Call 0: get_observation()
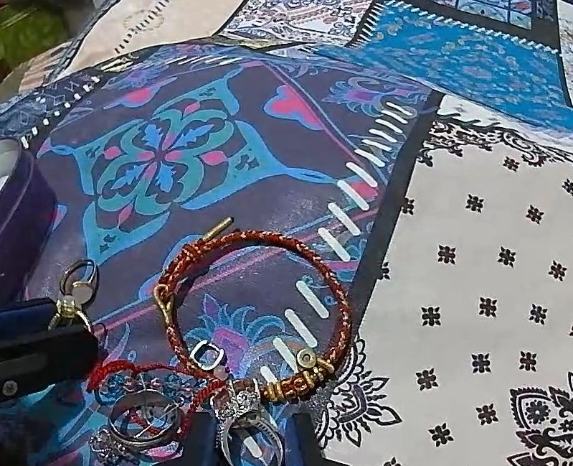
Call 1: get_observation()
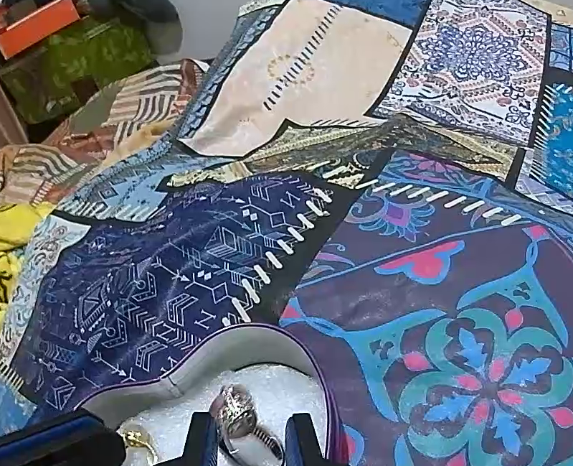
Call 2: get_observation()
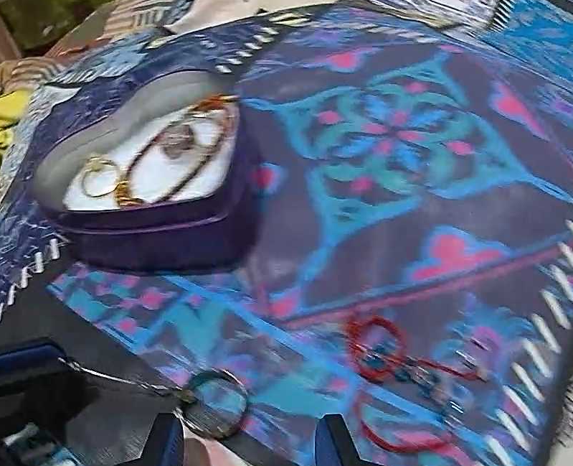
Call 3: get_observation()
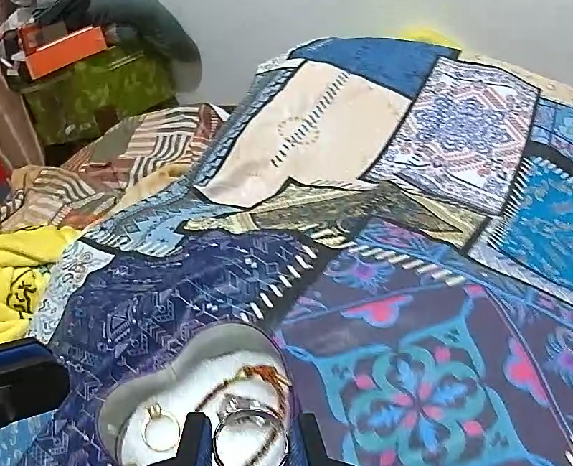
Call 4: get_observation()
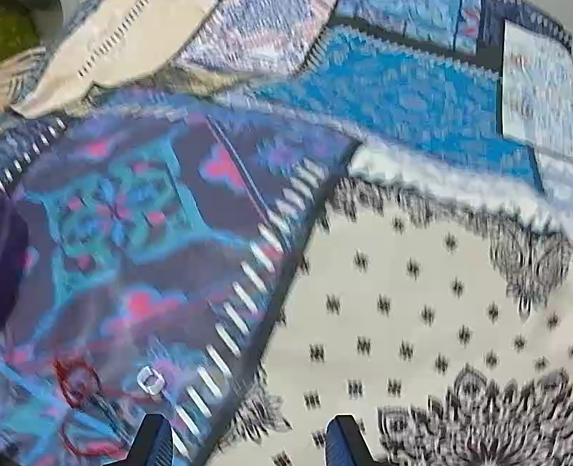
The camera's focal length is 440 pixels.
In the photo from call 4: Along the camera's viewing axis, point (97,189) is 23.9 cm out.
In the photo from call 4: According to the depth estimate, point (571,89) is 46.8 cm from the camera.
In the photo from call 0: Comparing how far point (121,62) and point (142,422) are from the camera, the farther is point (121,62).
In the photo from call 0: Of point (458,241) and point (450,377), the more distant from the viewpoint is point (458,241).
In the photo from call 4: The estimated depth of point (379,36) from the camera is 52.0 cm.
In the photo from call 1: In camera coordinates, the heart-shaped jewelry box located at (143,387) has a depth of 14.7 cm.
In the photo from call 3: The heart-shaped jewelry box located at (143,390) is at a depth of 20.3 cm.
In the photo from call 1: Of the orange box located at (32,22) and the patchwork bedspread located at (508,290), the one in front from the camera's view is the patchwork bedspread.
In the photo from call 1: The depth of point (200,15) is 146.8 cm.
